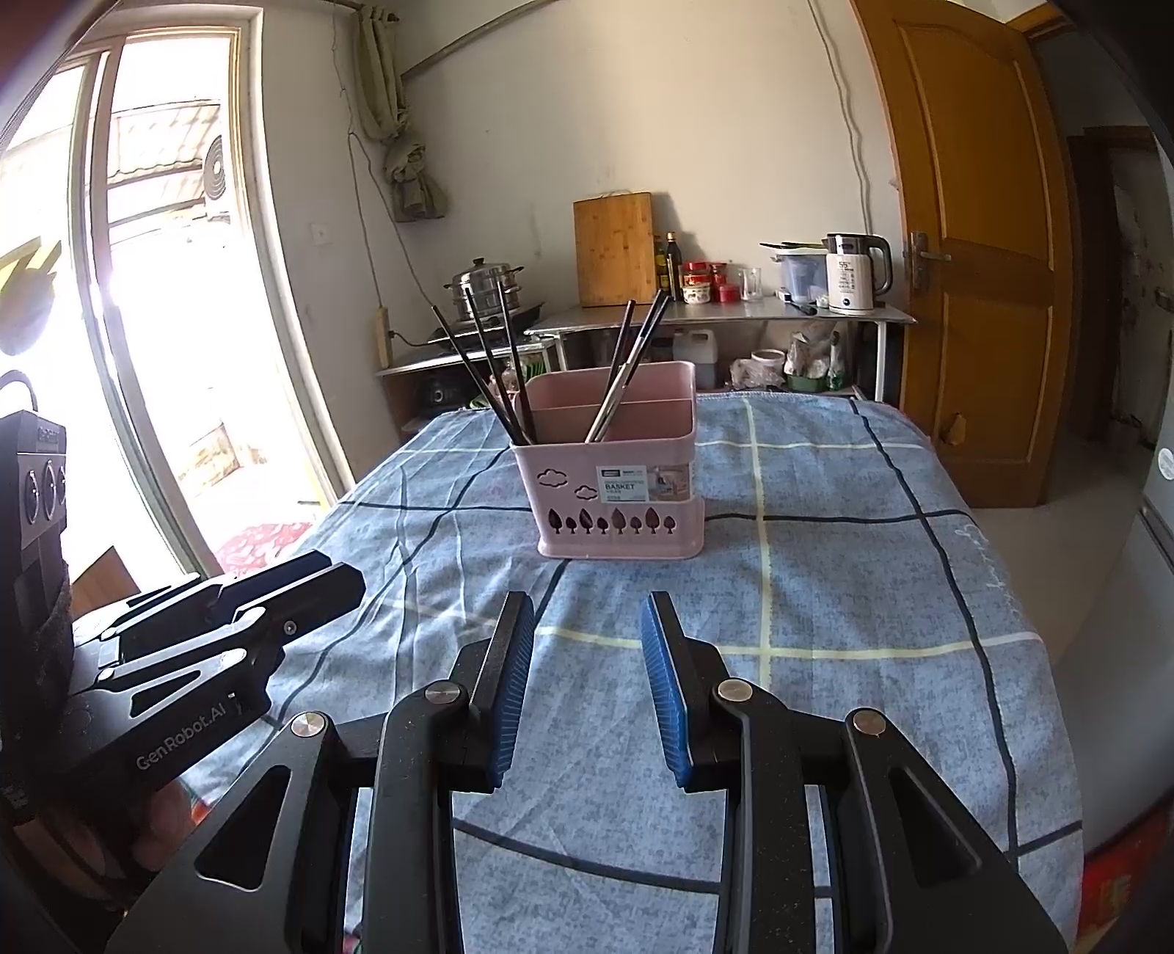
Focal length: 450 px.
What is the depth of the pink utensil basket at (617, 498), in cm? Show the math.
True span: about 13.9 cm
Opposite edges: (521, 472), (693, 459)
Apparent span = sqrt((693 - 521)^2 + (472 - 459)^2) = 172 px
Distance from the camera = focal length * true span / apparent span = 450 * 13.9 / 172 = 36.4 cm
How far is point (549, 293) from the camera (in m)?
1.733
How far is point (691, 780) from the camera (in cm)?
6.6
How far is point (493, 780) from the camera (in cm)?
6.7
